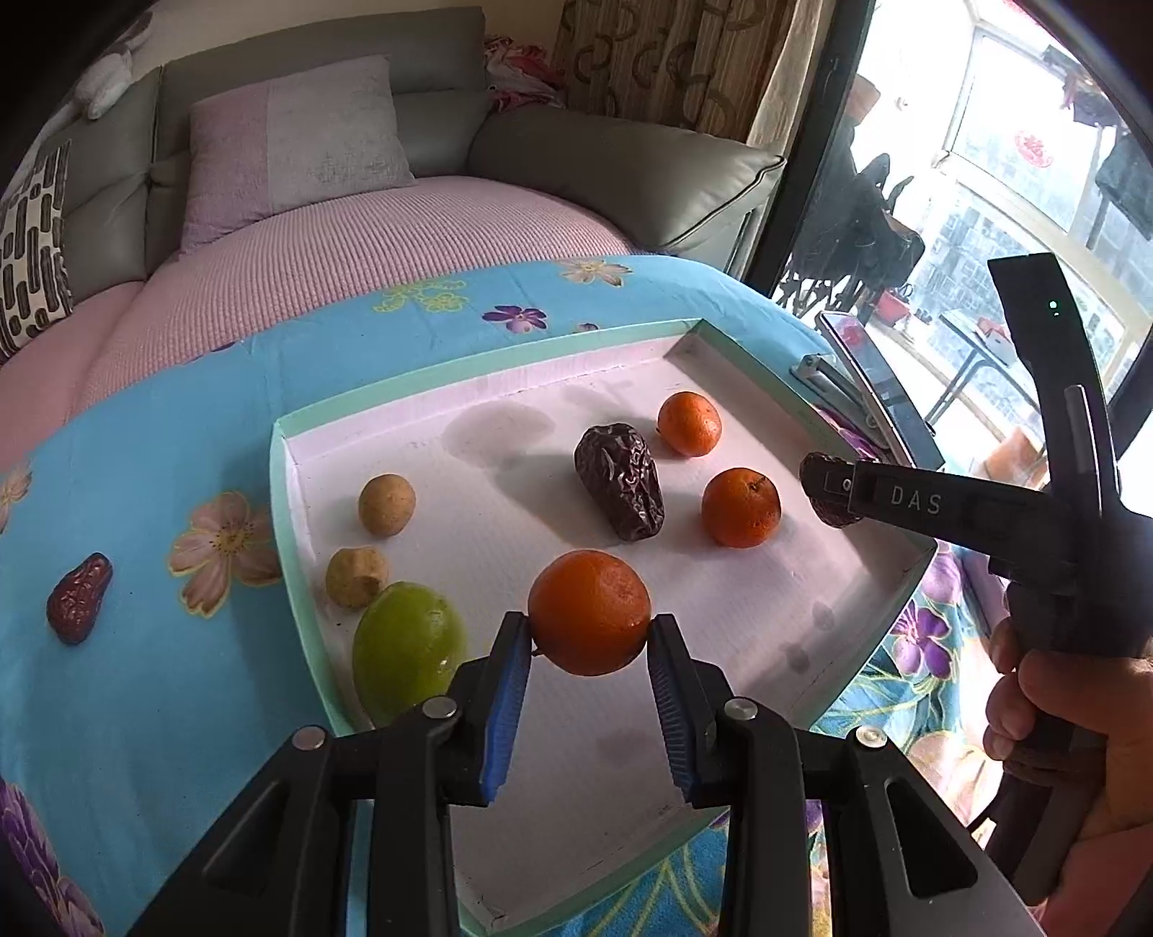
To bring the camera into contact with one of the dark date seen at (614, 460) or the green fruit seen at (410, 636), which needs less travel?
Options: the green fruit | the dark date

the green fruit

Shove the green fruit seen at (410, 636) away from the orange seen at (590, 610): does it go left or right in this picture?
Options: left | right

left

To stretch a string straight from the camera to one object, which needs the longer string, the green fruit seen at (410, 636) or the dark date?
Options: the dark date | the green fruit

the dark date

If the aim is to nudge the green fruit seen at (410, 636) so it ends up further from the dark date, should the gripper contact the green fruit seen at (410, 636) on its left or right side from the camera's perspective?
Options: right | left

right

In a coordinate system for this image where y increases upward, would the orange seen at (590, 610) get a lower y value than the dark date?
Options: no | yes

yes

